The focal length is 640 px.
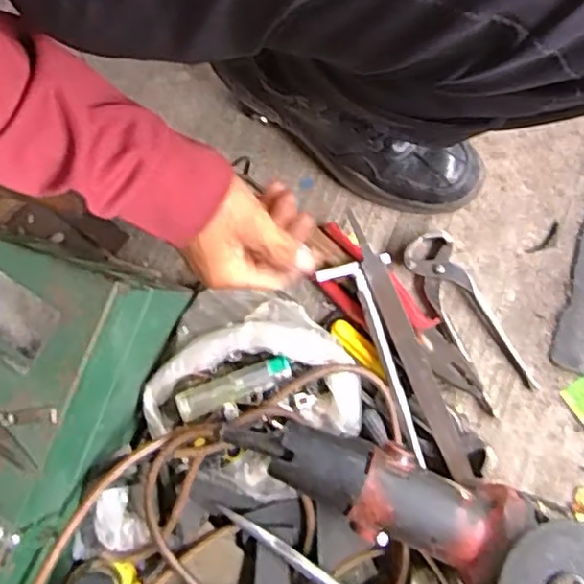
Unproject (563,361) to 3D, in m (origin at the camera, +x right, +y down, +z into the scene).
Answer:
(0.230, 0.058, 0.527)

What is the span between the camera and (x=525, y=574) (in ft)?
1.470

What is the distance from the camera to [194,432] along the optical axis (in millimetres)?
515

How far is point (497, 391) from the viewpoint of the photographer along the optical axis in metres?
0.541

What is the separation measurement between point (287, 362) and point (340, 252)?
10.3 cm

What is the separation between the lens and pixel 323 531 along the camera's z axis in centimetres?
53.1

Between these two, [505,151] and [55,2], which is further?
[505,151]

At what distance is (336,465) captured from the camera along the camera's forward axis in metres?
0.478

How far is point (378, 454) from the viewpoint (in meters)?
0.488

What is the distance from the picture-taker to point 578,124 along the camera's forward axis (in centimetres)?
53.9

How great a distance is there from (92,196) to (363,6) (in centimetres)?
25.0

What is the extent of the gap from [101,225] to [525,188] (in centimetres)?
37.8

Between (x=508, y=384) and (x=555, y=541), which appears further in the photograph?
(x=508, y=384)

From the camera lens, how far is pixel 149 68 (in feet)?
2.054

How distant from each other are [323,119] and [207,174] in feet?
0.446

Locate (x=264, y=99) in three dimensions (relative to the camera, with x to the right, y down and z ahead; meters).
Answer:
(-0.023, -0.167, 0.545)

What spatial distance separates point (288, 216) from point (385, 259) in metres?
0.107

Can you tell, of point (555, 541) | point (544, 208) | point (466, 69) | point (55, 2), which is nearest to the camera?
point (466, 69)

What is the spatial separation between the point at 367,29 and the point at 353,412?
377 mm

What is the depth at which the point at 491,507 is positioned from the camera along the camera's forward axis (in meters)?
0.477

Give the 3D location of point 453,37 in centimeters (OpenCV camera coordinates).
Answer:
(4.9, -7.7, 18.1)

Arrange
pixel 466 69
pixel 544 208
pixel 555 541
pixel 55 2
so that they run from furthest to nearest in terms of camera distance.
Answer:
pixel 544 208, pixel 555 541, pixel 55 2, pixel 466 69

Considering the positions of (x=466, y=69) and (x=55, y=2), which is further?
(x=55, y=2)
